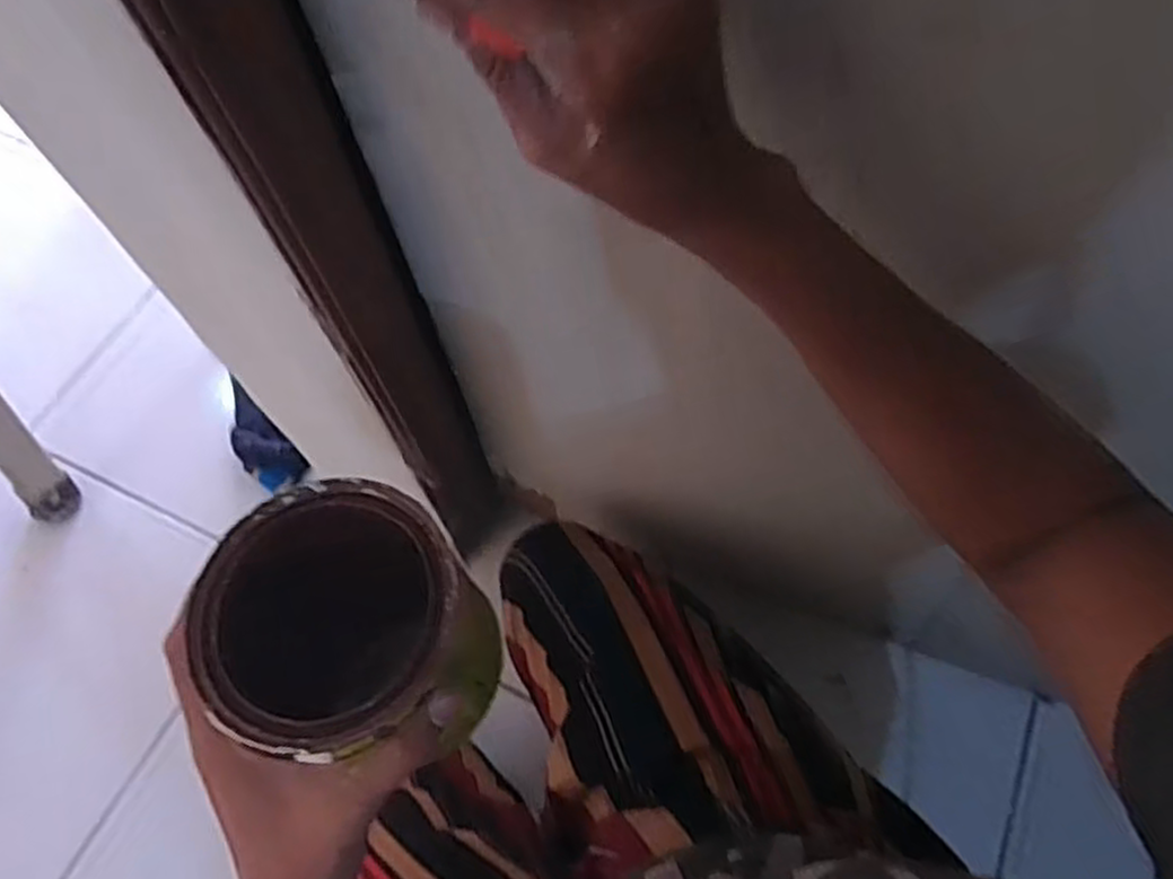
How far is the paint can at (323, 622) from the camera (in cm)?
35.8
